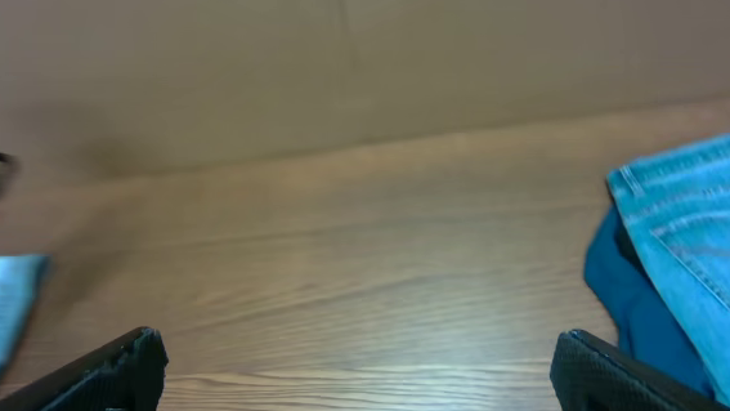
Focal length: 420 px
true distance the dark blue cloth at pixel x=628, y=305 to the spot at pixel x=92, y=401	566 millimeters
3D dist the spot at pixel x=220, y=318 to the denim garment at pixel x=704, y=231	642 millimeters
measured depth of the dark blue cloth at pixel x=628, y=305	499 millimeters
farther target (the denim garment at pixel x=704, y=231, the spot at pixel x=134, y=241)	the spot at pixel x=134, y=241
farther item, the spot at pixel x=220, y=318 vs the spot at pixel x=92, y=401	the spot at pixel x=220, y=318
